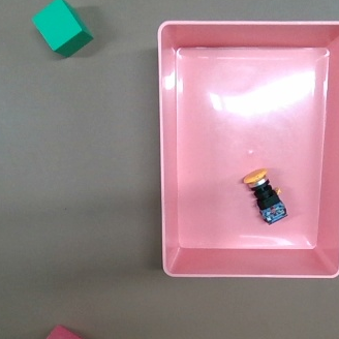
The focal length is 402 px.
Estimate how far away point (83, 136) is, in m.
0.599
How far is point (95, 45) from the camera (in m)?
0.568
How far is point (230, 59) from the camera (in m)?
0.564
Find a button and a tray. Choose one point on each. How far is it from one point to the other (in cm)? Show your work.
Button: at (265, 194), depth ≈ 58.8 cm
Tray: at (252, 269), depth ≈ 55.9 cm
Difference in the image plane ≈ 10.8 cm
Depth difference = 58.8 - 55.9 = 2.9 cm
Distance = sqrt(difference in the image plane^2 + depth difference^2) = sqrt(10.8^2 + 2.9^2) = 11.2 cm
